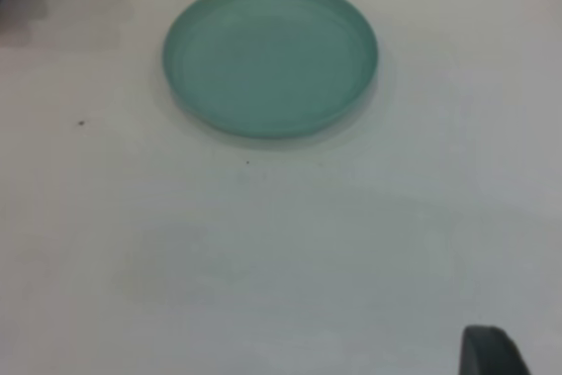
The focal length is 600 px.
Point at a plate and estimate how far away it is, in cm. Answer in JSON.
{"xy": [269, 57], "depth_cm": 65.8}
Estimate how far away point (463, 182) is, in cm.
58.2
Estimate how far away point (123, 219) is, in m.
0.553
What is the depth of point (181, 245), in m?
0.540
